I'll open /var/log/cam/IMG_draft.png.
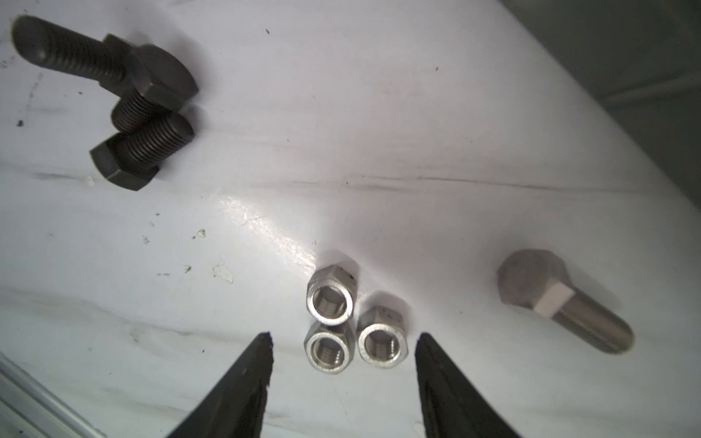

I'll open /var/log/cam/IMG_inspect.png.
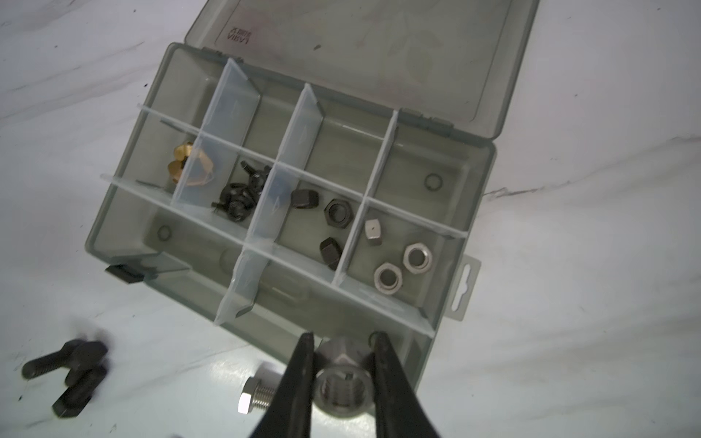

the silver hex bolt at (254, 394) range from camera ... 212 mm
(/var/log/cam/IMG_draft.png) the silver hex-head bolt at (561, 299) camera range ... 89 mm
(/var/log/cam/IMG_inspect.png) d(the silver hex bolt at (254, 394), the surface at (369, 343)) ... 108 mm
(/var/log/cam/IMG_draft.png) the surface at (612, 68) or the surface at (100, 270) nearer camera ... the surface at (612, 68)
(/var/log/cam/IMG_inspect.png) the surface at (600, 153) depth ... 208 mm
